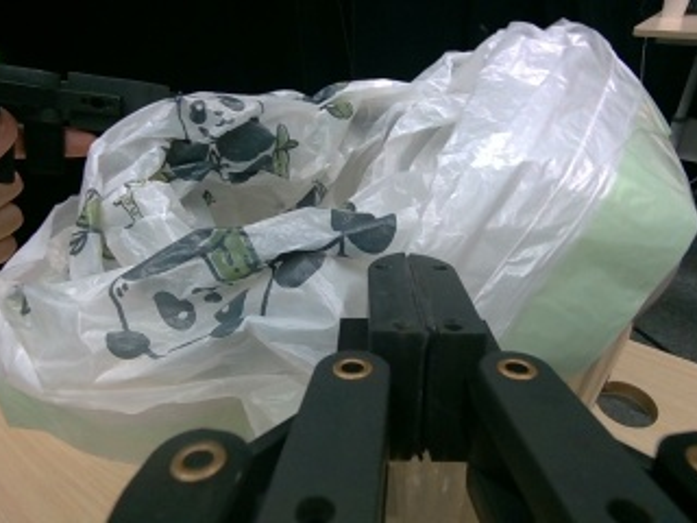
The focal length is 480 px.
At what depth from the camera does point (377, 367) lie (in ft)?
0.225

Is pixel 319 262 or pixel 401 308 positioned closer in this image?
pixel 401 308

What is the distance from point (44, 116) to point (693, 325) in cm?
162.1

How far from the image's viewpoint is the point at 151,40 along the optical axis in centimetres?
126.6

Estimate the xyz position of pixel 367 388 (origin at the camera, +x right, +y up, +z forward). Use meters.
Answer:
(0.003, -0.018, 0.065)

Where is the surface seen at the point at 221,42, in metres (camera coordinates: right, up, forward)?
(-0.378, 0.653, 1.418)

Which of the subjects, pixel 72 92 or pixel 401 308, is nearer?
pixel 401 308

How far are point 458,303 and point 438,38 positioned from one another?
161.0cm

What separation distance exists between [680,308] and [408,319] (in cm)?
166.7

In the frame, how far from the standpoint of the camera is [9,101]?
0.212 m

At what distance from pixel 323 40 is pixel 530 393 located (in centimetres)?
163.7

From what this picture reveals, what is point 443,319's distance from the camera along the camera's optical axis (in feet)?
0.261

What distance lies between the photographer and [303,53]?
5.073ft

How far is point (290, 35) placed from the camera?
1535mm

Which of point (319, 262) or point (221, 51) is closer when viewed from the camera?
point (319, 262)

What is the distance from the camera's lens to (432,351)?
0.251 feet

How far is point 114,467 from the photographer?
1.272 ft
